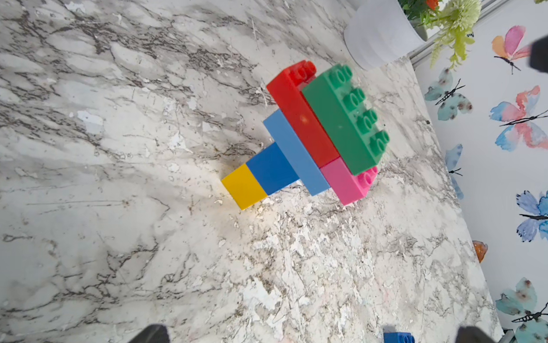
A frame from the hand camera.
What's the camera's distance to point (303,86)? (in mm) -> In camera coordinates, point (303,86) has a depth of 181 mm.
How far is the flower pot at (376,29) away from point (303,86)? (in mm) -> The flower pot at (376,29) and point (303,86) sit about 384 mm from each other.
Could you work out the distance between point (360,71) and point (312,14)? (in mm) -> The direct distance between point (360,71) and point (312,14) works out to 130 mm.
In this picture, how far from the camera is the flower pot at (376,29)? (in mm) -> Seen from the camera, the flower pot at (376,29) lies at a depth of 483 mm.
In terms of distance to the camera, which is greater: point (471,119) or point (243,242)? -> When point (471,119) and point (243,242) are compared by camera distance, the farther is point (471,119).
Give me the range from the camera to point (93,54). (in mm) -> In camera coordinates, point (93,54) has a depth of 236 mm.
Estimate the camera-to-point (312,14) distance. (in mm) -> The distance from the camera to point (312,14) is 489 mm.
